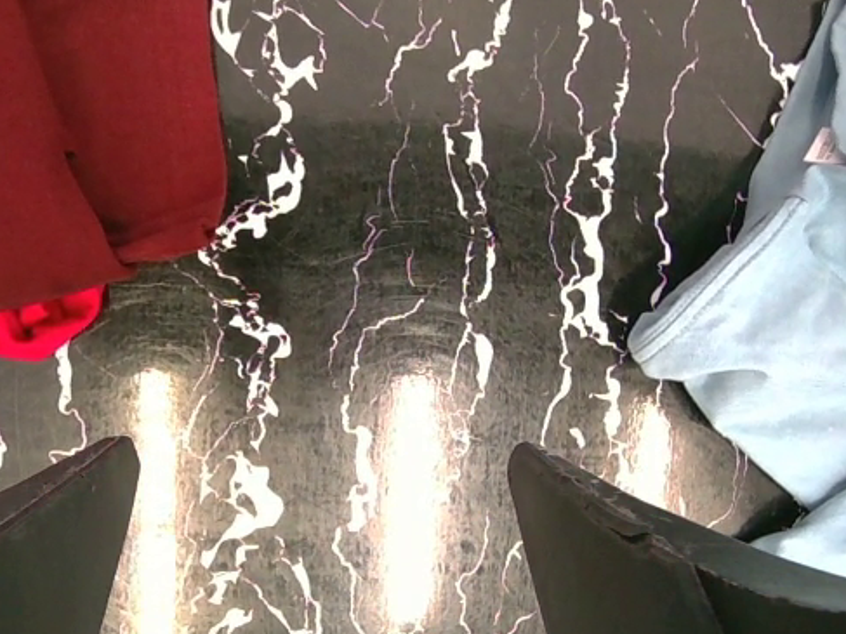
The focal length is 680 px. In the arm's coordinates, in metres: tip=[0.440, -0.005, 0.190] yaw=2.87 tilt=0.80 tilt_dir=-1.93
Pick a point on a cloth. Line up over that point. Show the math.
Cloth: pixel (770, 337)
Going straight down, the gripper lands at: (289, 389)
Offset right in the image ≈ 0.215 m
Offset up in the image ≈ 0.029 m
Image right, in the arm's axes = (cos(yaw), sin(yaw)) = (cos(2.87), sin(2.87)) = (-0.963, 0.268)
Image up, in the arm's axes = (-sin(yaw), cos(yaw)) = (-0.268, -0.963)
Move = offset right × image right + offset up × image up = 0.215 × (-0.963, 0.268) + 0.029 × (-0.268, -0.963) = (-0.215, 0.030) m
Goal = tip + move = (0.440, -0.005) + (-0.215, 0.030) = (0.225, 0.025) m
Distance to move = √((-0.215)² + 0.030²) = 0.217 m
Already lined up (within 0.02 m)? 0.217 ≥ 0.02, so no
